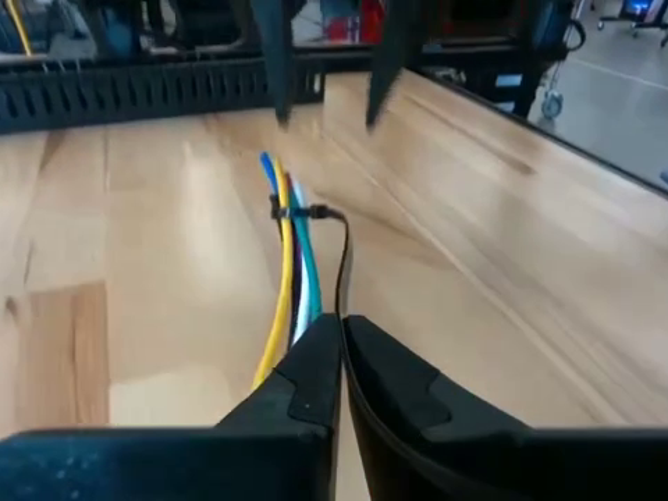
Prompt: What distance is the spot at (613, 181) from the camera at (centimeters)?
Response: Approx. 37.1 centimeters

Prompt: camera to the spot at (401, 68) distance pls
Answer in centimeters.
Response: Approx. 20.9 centimeters

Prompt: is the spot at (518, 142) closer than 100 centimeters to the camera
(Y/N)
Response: Y

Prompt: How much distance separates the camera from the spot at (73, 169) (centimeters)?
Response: Approx. 32.5 centimeters

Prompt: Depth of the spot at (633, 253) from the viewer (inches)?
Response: Approx. 11.3 inches

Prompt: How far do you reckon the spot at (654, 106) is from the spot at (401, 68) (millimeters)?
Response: Approx. 3596 millimeters

